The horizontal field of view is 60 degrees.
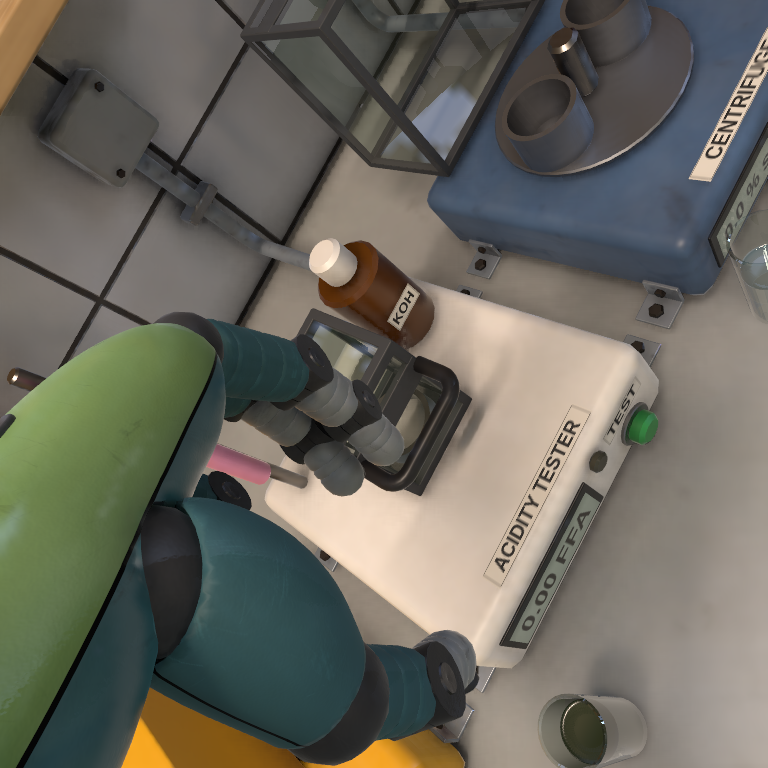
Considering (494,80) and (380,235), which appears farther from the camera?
(380,235)

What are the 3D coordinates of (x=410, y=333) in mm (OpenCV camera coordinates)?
(19, -37, 482)

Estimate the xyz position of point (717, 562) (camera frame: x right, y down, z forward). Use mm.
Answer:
(199, 107, 396)

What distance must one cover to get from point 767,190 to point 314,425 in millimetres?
411

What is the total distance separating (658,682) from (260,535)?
1.226 feet

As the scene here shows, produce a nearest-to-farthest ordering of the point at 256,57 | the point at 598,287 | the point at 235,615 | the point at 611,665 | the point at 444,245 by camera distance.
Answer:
the point at 235,615 → the point at 611,665 → the point at 598,287 → the point at 444,245 → the point at 256,57

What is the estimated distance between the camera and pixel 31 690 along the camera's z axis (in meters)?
0.069

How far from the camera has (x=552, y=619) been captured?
0.438 meters

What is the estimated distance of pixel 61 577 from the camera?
0.078 metres

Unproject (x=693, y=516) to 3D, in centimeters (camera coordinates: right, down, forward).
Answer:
(19.2, 8.2, 41.2)

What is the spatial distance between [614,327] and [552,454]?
0.137 meters

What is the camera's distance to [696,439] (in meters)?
0.427

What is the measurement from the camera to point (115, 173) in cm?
56.4

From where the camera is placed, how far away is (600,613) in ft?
1.387

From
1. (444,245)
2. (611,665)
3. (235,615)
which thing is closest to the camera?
(235,615)

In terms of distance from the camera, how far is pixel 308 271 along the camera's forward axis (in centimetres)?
71.2

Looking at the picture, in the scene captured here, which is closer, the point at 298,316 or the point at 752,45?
the point at 752,45

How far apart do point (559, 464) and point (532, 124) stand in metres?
0.259

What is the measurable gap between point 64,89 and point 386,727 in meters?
0.581

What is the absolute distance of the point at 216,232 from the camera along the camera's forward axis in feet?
2.281

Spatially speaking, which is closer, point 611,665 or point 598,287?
point 611,665

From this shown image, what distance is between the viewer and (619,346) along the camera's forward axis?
1.336ft

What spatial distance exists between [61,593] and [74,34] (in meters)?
0.608
